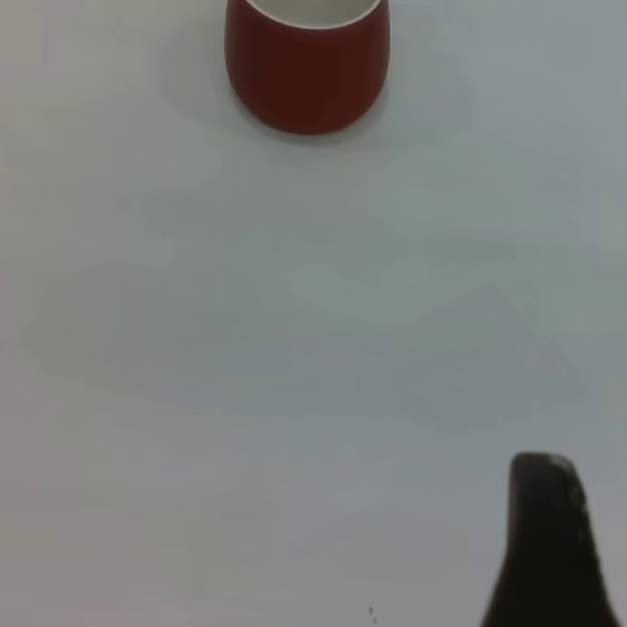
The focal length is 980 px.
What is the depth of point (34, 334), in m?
0.46
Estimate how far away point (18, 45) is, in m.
0.55
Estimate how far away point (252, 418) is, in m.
0.45
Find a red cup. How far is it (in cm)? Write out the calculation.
Pixel: (308, 2)
Opposite edges: (226, 29), (389, 29)
Apparent size = 389 - 226 = 163 px
True size ~ 8.4 cm
Depth = focal length * true size / apparent size = 980 * 8.4 / 163 = 50.5 cm
